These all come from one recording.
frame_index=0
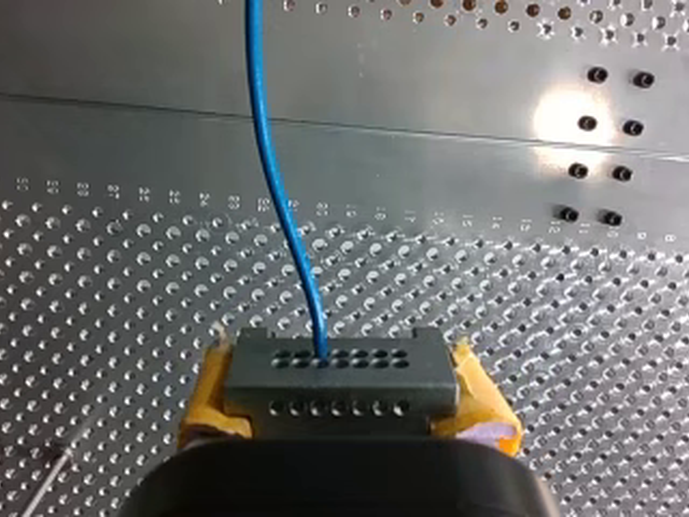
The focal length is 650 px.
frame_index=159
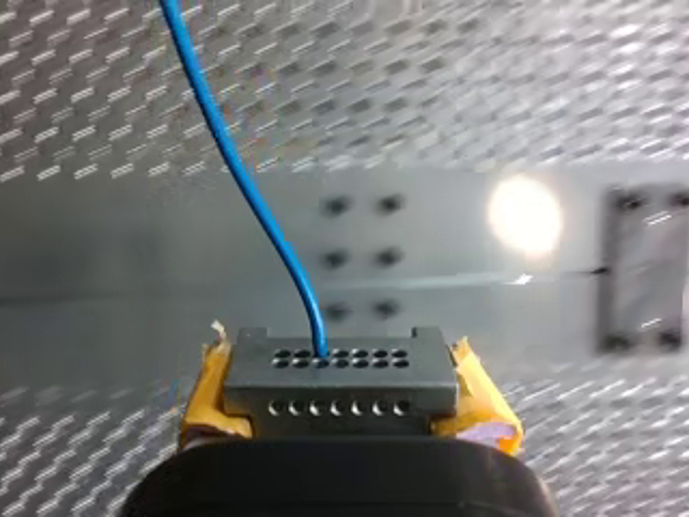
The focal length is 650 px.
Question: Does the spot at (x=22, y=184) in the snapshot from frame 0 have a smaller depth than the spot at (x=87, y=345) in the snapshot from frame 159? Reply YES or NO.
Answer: NO

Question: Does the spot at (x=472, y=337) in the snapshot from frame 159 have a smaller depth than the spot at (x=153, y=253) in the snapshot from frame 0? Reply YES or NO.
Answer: YES

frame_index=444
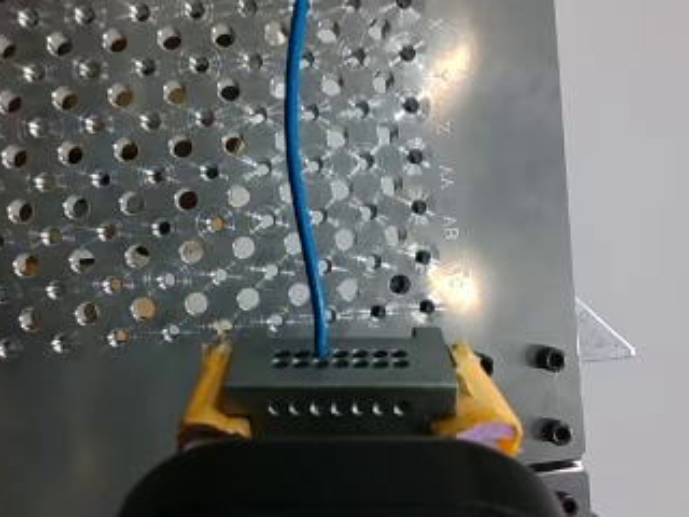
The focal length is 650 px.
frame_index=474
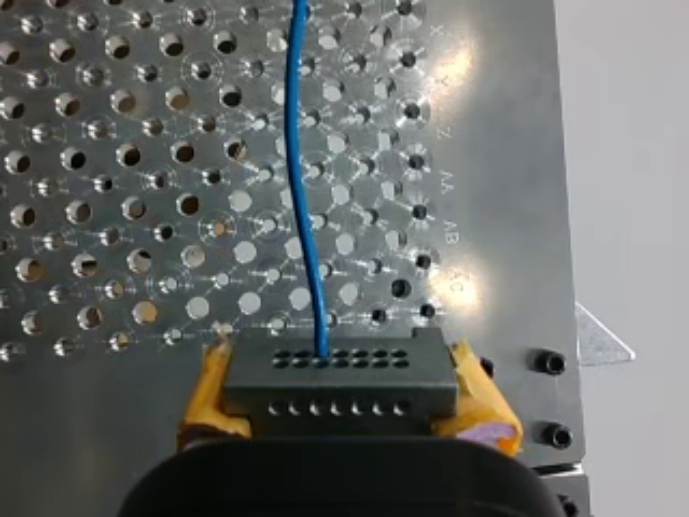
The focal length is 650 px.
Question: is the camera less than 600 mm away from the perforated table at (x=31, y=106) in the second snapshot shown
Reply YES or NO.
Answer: YES

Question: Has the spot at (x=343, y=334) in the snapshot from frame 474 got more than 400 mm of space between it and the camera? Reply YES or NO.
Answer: NO

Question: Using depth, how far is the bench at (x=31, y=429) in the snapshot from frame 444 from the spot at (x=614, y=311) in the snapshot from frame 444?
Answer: roughly 246 mm

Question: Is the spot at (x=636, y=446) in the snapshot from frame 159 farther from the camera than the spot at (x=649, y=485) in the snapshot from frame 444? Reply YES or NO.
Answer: YES

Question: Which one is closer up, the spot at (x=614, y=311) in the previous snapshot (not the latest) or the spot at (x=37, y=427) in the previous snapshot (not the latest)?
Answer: the spot at (x=37, y=427) in the previous snapshot (not the latest)

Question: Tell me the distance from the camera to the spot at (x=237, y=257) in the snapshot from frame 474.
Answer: roughly 251 mm

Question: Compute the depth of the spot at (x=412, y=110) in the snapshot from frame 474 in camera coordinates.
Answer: roughly 260 mm

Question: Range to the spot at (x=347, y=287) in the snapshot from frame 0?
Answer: roughly 456 mm

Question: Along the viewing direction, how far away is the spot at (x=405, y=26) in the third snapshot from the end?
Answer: roughly 363 mm

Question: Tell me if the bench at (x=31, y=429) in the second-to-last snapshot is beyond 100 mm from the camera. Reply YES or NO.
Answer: YES

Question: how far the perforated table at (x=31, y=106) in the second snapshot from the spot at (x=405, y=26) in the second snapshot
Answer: roughly 209 mm

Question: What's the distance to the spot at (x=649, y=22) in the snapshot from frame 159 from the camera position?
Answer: roughly 373 mm

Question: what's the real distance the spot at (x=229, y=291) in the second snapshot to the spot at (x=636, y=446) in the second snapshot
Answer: roughly 266 mm

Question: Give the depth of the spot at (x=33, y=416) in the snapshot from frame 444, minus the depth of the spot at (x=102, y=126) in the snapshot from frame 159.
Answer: -117 mm

